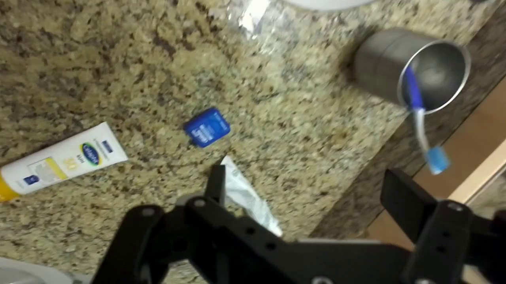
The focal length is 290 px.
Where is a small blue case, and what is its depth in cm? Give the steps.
Pixel: (207, 127)
Edges: (190, 138), (223, 117)
Apparent size = sqrt((223 - 190)^2 + (138 - 117)^2) = 39 px
Actual size ≈ 5.2 cm
Distance = focal length * actual size / apparent size = 290 * 5.2 / 39 = 38.7 cm
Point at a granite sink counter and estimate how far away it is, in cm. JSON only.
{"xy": [130, 79], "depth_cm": 35.0}
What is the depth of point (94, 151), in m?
0.375
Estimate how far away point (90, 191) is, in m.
0.412
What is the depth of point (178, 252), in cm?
11.4
